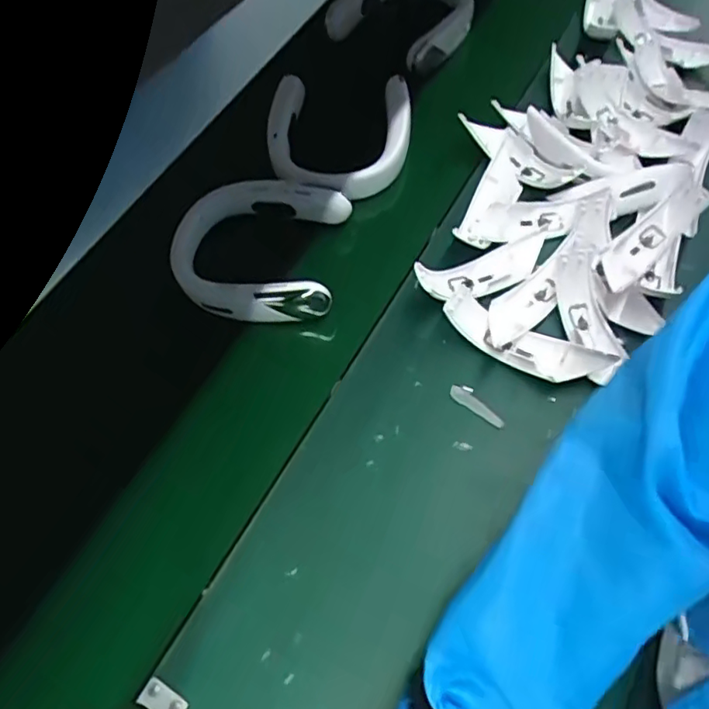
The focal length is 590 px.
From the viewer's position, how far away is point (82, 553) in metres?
0.829

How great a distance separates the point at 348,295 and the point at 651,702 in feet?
1.711

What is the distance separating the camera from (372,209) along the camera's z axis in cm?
75.8

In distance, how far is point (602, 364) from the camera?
61.5 cm

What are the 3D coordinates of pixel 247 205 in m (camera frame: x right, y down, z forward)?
(-0.136, -0.189, 0.746)

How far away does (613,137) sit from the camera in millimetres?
747

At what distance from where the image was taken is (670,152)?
0.748 metres

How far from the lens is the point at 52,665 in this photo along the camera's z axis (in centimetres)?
79.5

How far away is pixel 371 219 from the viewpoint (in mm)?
755

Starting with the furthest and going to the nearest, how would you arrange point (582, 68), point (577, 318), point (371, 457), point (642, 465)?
point (582, 68)
point (577, 318)
point (371, 457)
point (642, 465)

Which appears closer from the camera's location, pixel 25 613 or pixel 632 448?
pixel 632 448

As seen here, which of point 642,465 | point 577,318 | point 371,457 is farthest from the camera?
point 577,318

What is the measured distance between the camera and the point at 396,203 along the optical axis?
0.761 meters

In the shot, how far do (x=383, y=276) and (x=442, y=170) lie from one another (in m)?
0.156

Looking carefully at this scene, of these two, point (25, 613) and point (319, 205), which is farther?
point (25, 613)

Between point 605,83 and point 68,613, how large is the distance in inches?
40.34

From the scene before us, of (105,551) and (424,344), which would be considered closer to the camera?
(424,344)

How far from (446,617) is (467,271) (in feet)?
1.414

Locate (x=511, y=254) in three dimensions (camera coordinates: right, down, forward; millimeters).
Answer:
(181, -115, 677)

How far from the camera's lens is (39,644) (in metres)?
0.796

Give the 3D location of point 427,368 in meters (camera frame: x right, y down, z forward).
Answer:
(0.080, 0.015, 0.645)

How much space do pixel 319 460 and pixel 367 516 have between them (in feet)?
0.240

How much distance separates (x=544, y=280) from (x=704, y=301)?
1.359 feet
